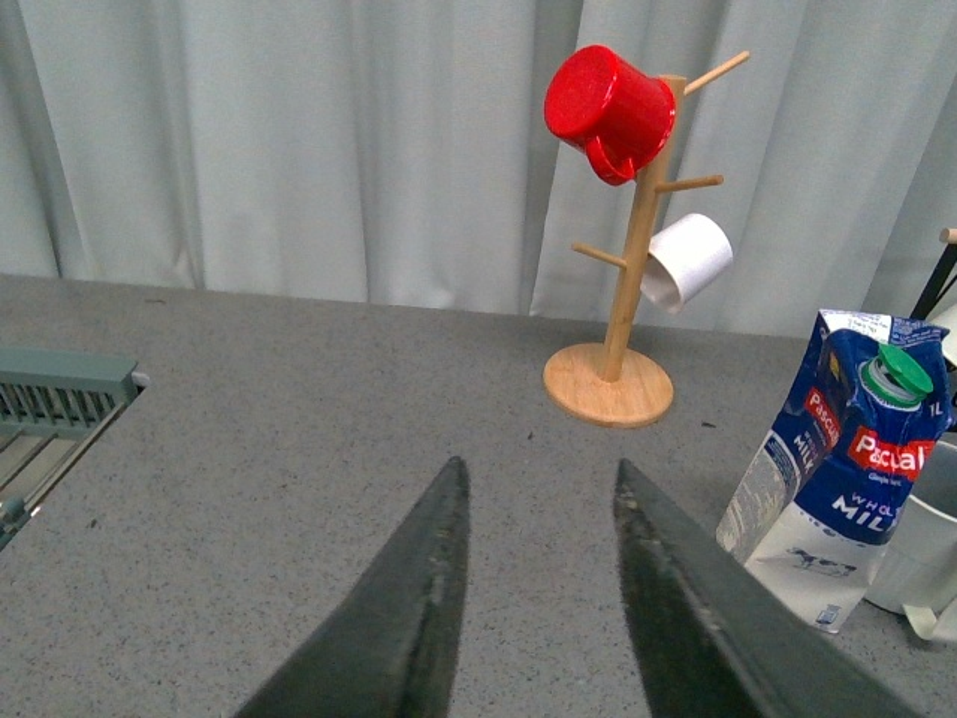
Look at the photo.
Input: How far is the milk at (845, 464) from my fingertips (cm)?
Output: Around 27.5 cm, I'd say.
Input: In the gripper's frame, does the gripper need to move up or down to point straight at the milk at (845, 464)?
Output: You'd move down.
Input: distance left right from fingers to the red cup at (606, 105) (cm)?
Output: 7.6 cm to the right, roughly.
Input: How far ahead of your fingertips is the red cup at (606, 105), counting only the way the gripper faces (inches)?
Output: 13.9 in or so.
